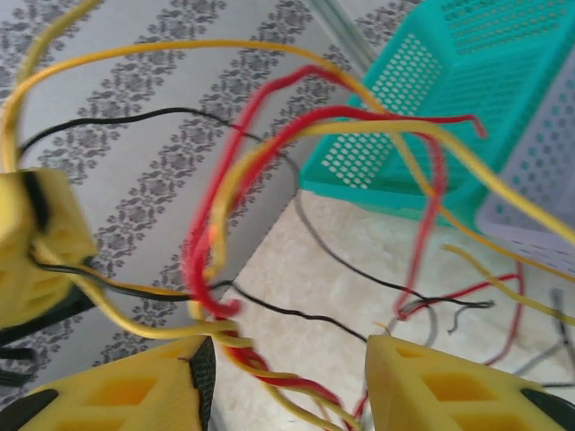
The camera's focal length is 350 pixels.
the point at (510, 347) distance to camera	11.1 inches.
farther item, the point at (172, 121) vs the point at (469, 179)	The point at (172, 121).
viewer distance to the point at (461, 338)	12.4 inches.
